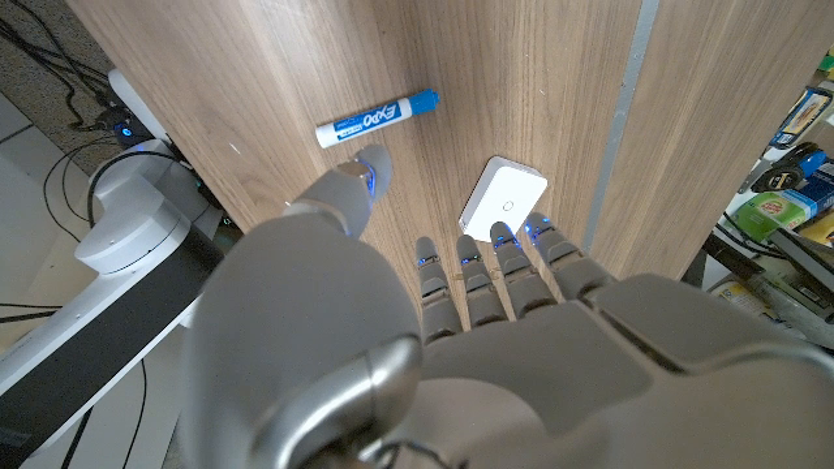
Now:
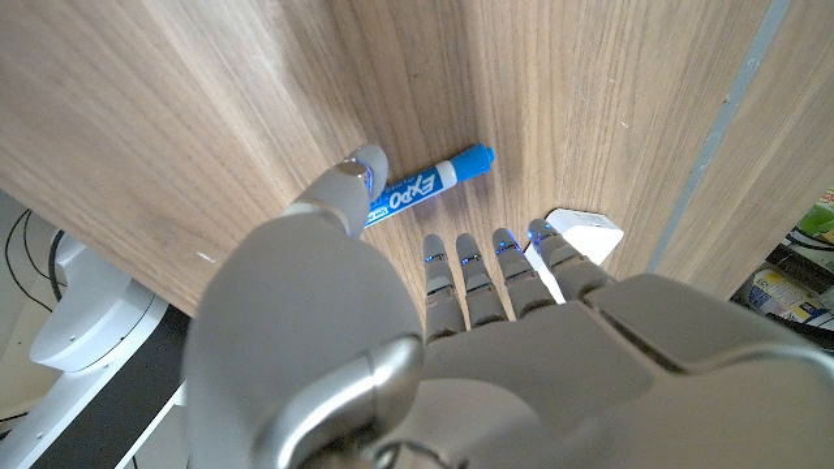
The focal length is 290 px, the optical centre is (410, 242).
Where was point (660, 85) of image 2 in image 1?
[565, 63]
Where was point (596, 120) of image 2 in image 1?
[519, 85]
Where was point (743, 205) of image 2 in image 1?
[663, 184]
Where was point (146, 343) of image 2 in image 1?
[168, 259]
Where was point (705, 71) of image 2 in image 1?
[600, 57]
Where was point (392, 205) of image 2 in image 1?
[365, 123]
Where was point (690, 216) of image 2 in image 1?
[614, 186]
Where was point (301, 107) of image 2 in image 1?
[308, 43]
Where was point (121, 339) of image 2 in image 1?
[149, 251]
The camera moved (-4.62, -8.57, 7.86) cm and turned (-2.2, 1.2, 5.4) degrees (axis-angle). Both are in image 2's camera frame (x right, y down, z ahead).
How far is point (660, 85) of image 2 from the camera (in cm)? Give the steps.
Same point in image 1: (565, 63)
Lens distortion: small, but non-square pixels can throw off triangulation
Depth by eye ~ 20.8 cm
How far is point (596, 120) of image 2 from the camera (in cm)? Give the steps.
Same point in image 1: (519, 85)
Lens distortion: small, but non-square pixels can throw off triangulation
Depth by eye ~ 21.1 cm
